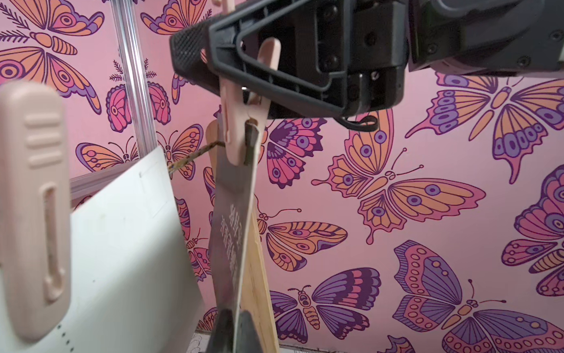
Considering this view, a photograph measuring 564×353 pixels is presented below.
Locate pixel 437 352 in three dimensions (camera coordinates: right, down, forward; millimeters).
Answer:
(294, 319, 589)

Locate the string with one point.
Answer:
(189, 158)

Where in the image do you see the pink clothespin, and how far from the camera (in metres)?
[241,112], 0.127 metres

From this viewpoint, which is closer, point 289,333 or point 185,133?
point 185,133

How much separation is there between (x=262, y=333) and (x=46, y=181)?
0.754 ft

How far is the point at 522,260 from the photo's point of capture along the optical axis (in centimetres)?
52.5

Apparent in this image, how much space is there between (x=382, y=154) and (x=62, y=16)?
0.635 meters

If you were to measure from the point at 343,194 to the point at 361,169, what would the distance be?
0.182 ft

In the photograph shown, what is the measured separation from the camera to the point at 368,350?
0.617 metres

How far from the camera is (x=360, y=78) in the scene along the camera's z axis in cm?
14.8

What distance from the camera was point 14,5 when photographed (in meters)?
0.357

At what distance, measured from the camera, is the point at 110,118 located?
1.697ft

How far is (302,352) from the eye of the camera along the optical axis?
0.582m

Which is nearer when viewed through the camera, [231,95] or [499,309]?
[231,95]

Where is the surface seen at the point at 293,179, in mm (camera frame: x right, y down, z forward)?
(18, 6, 568)

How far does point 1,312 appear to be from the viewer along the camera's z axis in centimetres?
5.4

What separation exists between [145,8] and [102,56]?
148 mm

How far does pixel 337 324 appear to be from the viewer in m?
0.618

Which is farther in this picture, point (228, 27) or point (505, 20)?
point (505, 20)
